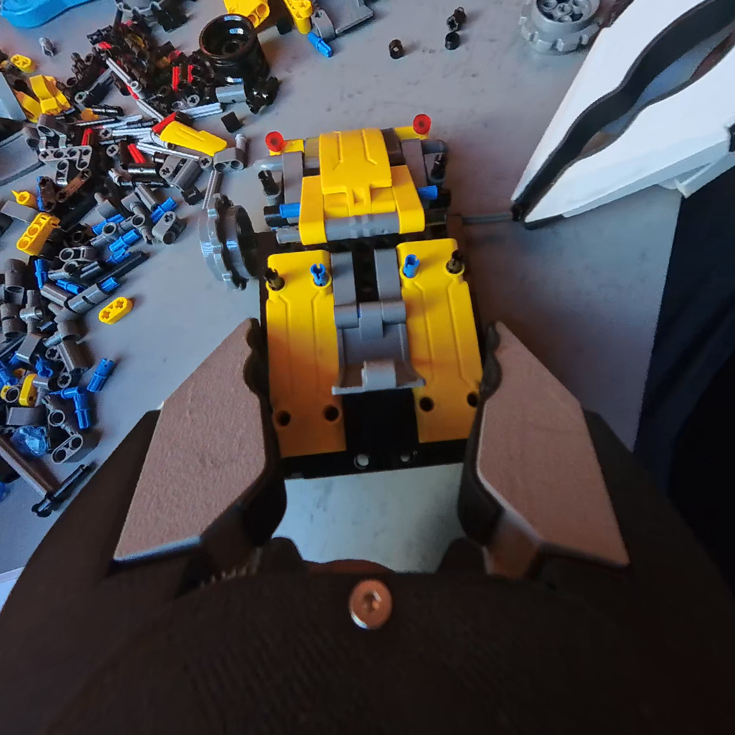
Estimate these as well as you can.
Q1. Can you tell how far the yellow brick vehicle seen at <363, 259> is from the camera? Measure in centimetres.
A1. 13.0 centimetres

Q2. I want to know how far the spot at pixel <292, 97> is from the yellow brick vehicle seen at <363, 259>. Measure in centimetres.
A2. 13.3 centimetres

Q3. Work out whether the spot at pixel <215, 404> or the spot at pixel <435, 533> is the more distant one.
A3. The spot at pixel <435, 533>

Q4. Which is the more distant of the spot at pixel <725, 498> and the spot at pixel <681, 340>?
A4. The spot at pixel <681, 340>

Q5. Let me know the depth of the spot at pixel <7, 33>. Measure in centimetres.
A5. 23.2 centimetres

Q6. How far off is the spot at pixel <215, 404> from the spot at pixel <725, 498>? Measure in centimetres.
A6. 27.0 centimetres

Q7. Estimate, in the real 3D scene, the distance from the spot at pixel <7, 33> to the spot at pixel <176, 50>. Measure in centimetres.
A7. 12.7 centimetres

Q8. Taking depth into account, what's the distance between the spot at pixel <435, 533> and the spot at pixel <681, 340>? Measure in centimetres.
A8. 22.2 centimetres

